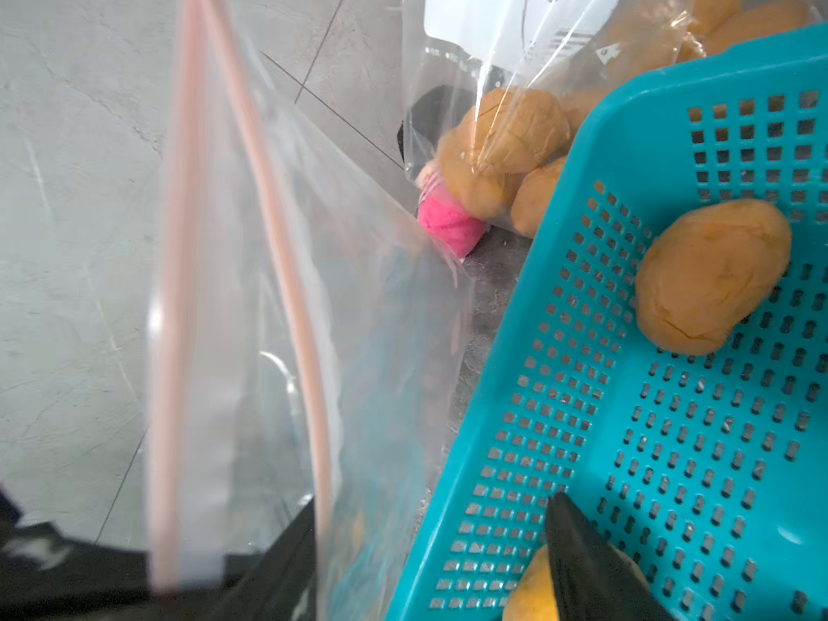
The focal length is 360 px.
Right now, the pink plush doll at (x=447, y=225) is 28.5 cm from the gripper tips.
